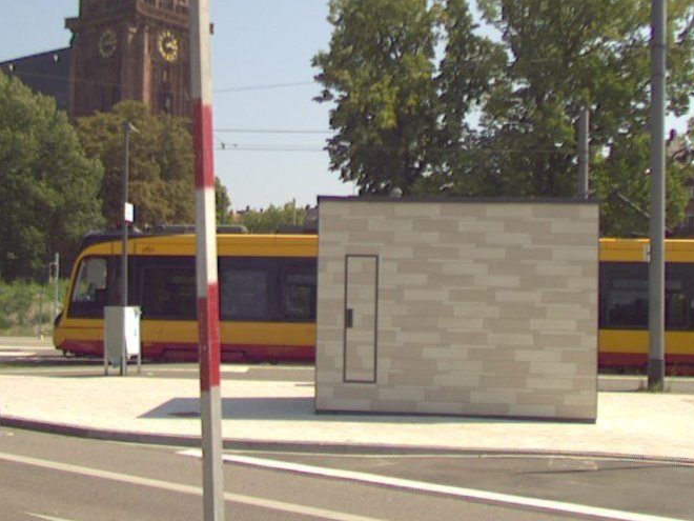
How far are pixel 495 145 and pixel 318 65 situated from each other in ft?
36.4

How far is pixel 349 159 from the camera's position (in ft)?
179

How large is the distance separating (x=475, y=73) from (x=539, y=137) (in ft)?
34.9

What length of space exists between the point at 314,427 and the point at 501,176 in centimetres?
3954

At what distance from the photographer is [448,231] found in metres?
14.1

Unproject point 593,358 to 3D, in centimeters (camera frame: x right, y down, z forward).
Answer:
(316, 124, 1403)

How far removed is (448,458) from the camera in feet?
35.5

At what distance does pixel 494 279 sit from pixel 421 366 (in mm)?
1472

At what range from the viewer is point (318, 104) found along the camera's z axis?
194ft

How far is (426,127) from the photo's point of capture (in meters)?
54.2

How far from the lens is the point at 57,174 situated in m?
63.7

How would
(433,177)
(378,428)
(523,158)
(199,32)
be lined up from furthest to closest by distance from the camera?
(523,158), (433,177), (378,428), (199,32)

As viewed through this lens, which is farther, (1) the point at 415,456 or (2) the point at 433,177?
(2) the point at 433,177

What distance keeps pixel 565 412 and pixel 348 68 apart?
41865mm

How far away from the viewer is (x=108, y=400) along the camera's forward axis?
16219mm

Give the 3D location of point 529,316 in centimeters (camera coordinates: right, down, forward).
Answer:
(235, 71, 1405)

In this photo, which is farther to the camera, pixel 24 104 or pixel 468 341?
pixel 24 104

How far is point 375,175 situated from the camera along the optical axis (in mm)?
54310

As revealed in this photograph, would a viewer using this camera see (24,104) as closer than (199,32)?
No

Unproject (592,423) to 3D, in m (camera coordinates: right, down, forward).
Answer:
(3.15, 2.05, 13.97)

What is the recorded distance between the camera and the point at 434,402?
46.0 ft

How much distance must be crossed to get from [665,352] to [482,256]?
641 cm

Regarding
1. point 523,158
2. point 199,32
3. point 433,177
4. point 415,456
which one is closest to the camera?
point 199,32
